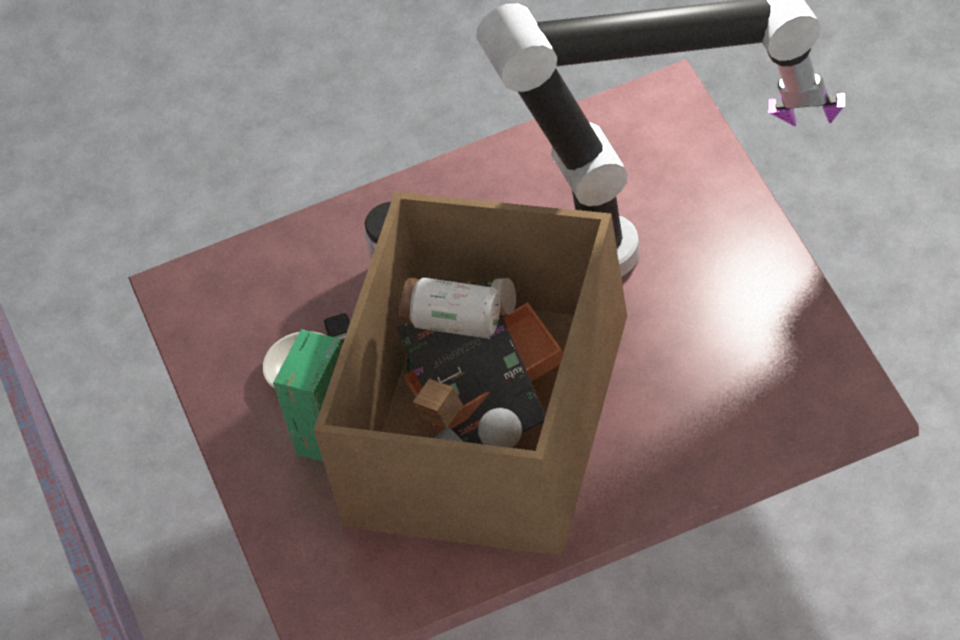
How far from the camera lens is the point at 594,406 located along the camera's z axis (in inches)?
150.84

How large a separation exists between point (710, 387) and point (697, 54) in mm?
1521

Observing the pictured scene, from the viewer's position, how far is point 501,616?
15.062ft

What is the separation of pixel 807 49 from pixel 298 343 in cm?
77.9

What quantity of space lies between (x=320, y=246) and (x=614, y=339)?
48.5cm

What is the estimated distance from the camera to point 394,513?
3.760m

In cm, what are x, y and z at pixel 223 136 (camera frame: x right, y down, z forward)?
(-47.4, -33.9, 531.8)

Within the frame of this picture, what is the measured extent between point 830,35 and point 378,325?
5.615 feet

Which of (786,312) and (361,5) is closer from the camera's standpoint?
(786,312)

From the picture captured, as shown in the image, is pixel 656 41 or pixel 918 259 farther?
pixel 918 259

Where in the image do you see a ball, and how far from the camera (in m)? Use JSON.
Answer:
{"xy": [500, 428], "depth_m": 3.746}

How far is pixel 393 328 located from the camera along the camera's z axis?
3904 mm

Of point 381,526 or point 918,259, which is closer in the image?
point 381,526

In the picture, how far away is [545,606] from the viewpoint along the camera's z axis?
15.062 feet

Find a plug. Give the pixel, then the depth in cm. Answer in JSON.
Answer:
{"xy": [337, 326], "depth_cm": 401.7}

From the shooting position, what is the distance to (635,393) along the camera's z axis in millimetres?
3889

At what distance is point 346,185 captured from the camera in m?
5.202

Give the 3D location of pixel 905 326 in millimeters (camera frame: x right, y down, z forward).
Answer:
(715, 11, 4835)

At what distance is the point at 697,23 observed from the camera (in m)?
3.736
